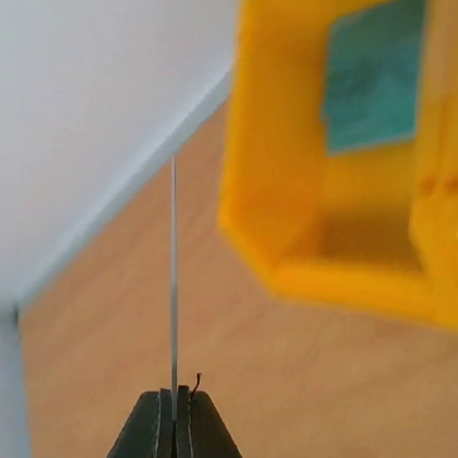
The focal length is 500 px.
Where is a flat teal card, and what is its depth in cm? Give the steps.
Location: (375, 70)
Endpoints: (366, 146), (377, 7)
Size in the image = √((377 − 366)² + (146 − 7)²) = 139 px
Physical size ≈ 7.7 cm
Distance = focal length × physical size ÷ size in the image = 500 × 7.7 ÷ 139 = 27.7 cm
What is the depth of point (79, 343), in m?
0.578
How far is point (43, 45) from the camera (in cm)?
34.9
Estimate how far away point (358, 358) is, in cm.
28.6
